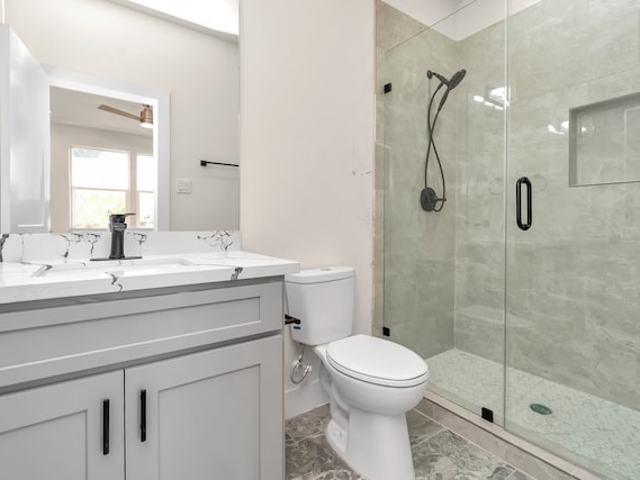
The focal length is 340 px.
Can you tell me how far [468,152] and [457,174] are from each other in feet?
0.51

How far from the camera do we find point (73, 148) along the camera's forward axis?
1219mm

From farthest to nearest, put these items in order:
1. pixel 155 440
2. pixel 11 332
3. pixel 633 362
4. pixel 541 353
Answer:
pixel 541 353 > pixel 633 362 > pixel 155 440 > pixel 11 332

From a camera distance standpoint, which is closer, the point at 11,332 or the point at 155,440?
the point at 11,332

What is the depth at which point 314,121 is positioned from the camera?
1762 millimetres

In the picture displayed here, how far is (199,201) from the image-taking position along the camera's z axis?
1.47 m

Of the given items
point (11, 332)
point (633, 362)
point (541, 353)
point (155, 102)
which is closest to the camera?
point (11, 332)

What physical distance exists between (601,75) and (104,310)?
241cm

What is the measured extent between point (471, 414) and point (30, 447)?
5.20 ft

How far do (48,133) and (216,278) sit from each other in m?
0.85

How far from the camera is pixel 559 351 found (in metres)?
1.87

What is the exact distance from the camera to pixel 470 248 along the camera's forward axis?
2.22 m

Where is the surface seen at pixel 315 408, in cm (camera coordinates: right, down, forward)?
(-2, 89, 178)

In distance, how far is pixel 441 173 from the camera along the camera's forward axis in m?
2.18

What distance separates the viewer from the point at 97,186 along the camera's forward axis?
126cm

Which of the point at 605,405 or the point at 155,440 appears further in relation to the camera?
the point at 605,405

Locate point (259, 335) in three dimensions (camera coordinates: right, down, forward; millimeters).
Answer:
(-181, 287, 1016)

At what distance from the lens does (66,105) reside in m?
1.21

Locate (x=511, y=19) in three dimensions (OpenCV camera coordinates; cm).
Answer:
(108, -124, 186)

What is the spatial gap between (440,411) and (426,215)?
3.74ft

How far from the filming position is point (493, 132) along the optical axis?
199 cm

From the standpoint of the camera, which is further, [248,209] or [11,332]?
[248,209]

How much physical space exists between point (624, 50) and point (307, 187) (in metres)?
1.73
